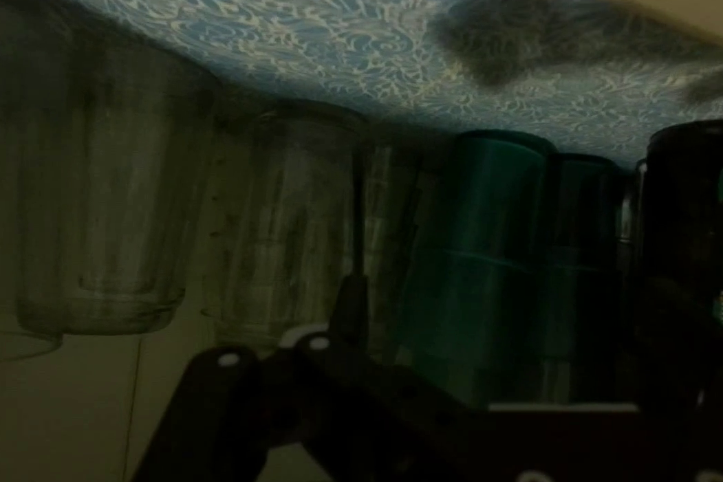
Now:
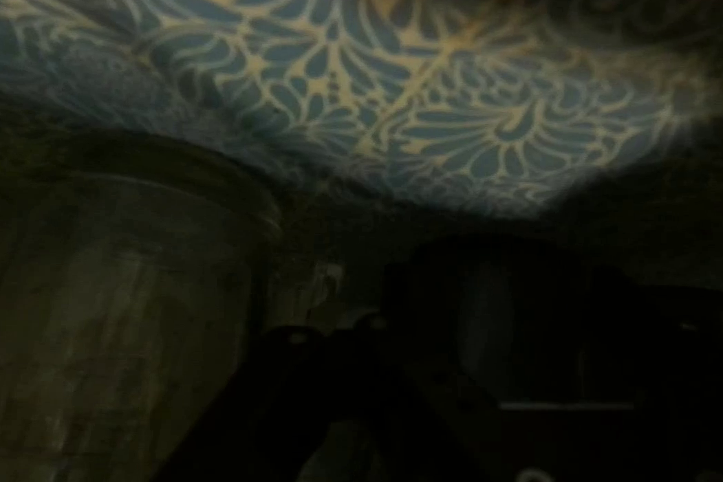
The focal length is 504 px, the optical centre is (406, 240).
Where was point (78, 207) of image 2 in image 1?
[278, 123]
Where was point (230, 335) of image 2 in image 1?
[342, 174]
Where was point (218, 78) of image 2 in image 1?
[343, 81]
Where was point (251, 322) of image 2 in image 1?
[349, 169]
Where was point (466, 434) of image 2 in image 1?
on the gripper
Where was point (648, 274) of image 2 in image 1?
[538, 140]
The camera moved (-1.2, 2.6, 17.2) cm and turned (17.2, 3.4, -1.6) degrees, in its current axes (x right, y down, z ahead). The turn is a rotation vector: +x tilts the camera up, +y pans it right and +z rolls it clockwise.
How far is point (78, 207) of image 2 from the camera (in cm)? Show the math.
Same point in image 1: (278, 123)
Lens distortion: small
With the camera's turn undone = (278, 123) rotated by (-17.2, -3.4, 1.6) degrees = (250, 272)
Shift in x = 250 - 78 = 172 px
Pixels from centre = 250 - 406 = -156 px
Depth = (focal length * move right - pixels from centre * move ahead) / shift = (504 * (-1.2) - (-156) * 17.2) / 172 = (-604.8 - (-2683.2)) / 172 = 2078.4 / 172 = 12.1 cm
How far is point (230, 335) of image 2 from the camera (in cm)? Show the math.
Same point in image 1: (342, 174)
Lens distortion: small
With the camera's turn undone = (342, 174) rotated by (-17.2, -3.4, 1.6) degrees = (310, 324)
Shift in x = 310 - 230 = 80 px
Pixels from centre = 310 - 406 = -96 px
Depth = (focal length * move right - pixels from centre * move ahead) / shift = (504 * (-1.2) - (-96) * 17.2) / 80 = (-604.8 - (-1651.2)) / 80 = 1046.4 / 80 = 13.1 cm
